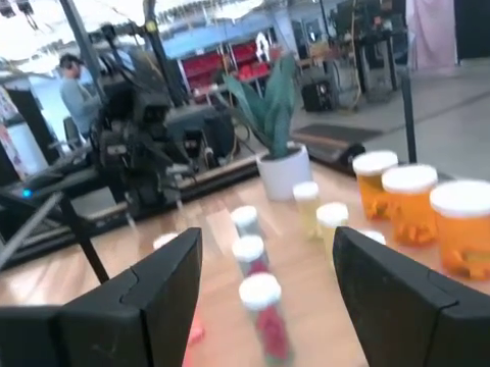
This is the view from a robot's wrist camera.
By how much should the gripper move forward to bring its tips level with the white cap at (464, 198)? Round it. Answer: 13 centimeters
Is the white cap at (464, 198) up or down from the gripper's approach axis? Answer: down
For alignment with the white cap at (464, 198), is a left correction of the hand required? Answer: no
